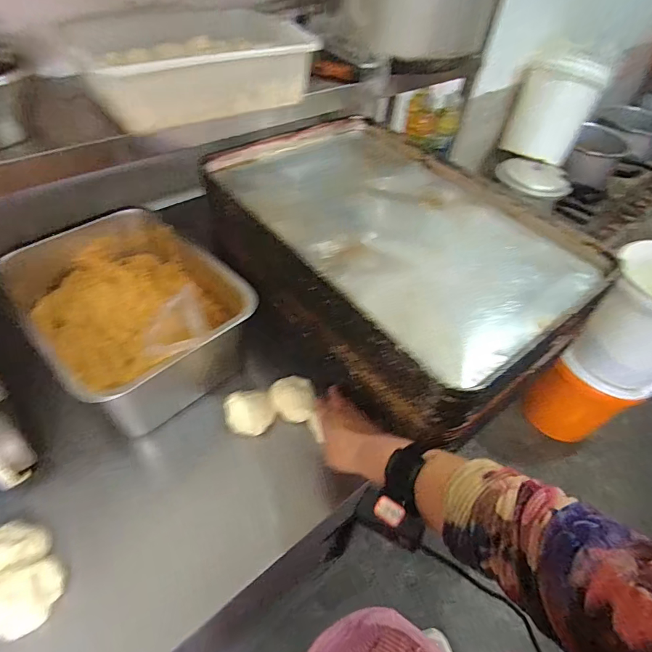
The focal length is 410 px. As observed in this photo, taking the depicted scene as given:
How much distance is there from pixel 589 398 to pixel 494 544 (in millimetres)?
1324

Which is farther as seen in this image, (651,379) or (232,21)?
(651,379)

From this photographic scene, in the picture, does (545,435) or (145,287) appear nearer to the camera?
(145,287)

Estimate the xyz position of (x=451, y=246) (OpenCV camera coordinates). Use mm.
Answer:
(216, -136, 709)

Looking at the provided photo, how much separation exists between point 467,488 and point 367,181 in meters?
0.61

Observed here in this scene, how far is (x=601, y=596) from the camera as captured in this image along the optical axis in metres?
0.26

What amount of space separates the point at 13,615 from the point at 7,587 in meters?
0.04

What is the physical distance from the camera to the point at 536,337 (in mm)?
515

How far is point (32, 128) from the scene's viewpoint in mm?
589

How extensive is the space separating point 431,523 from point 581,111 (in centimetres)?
192.6

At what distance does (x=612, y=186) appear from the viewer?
2101 millimetres

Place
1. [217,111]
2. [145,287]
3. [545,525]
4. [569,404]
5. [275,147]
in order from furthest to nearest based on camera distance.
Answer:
[569,404], [275,147], [145,287], [217,111], [545,525]

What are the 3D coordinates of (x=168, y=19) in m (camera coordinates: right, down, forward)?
(-0.305, -0.594, 0.802)

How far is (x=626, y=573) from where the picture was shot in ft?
0.83

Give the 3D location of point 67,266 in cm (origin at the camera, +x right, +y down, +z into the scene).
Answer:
(-43.5, -10.0, 69.7)

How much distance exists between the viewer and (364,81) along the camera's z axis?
0.82 m

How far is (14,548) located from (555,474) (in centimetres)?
180.4

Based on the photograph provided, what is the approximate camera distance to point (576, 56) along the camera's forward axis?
1578 mm

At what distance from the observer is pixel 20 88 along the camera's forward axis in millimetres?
548

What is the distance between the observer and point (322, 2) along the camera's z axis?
84.3cm

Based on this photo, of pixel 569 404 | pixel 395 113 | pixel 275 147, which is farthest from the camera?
pixel 569 404

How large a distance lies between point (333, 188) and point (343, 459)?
0.54 metres

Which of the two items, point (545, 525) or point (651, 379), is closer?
point (545, 525)
